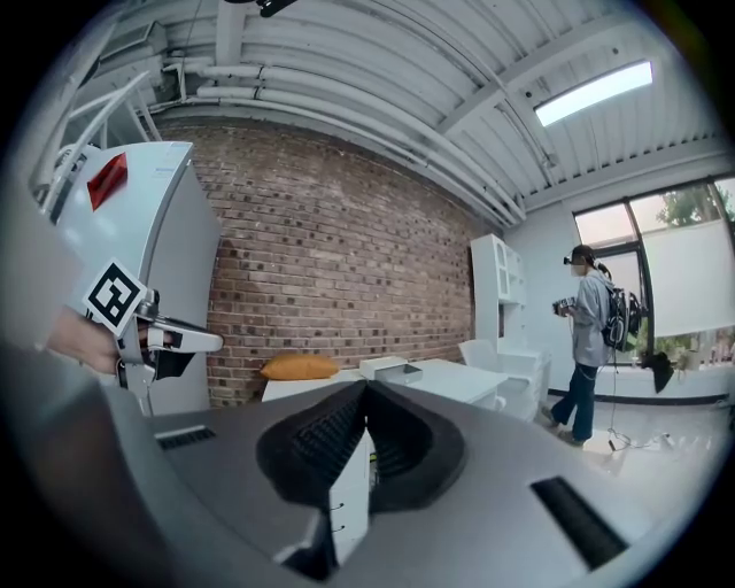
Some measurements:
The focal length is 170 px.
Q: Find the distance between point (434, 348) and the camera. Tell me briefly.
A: Roughly 138 cm.
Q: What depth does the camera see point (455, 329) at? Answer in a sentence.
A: Its depth is about 153 cm.
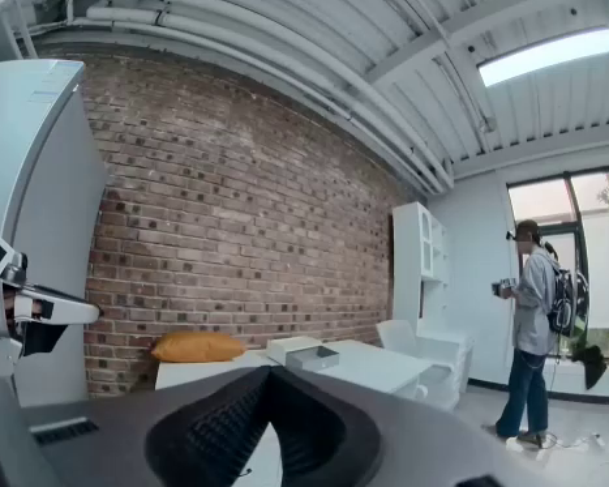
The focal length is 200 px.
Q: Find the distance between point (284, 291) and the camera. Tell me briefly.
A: Roughly 109 cm.
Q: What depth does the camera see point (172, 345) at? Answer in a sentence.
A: Its depth is about 56 cm.
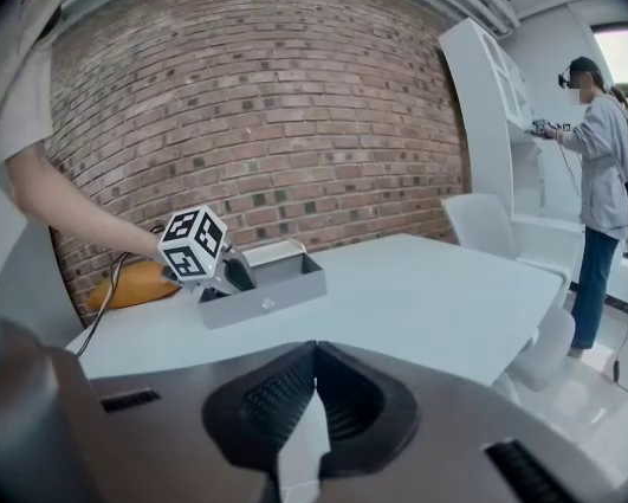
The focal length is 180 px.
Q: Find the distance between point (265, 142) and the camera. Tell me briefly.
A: Roughly 56 cm.
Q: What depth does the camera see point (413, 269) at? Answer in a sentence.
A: Its depth is about 40 cm.
